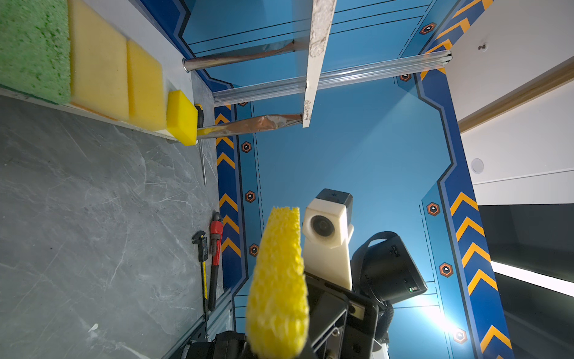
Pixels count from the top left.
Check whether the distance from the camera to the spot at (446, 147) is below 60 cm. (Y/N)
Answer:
N
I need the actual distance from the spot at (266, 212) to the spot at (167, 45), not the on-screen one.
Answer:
587 mm
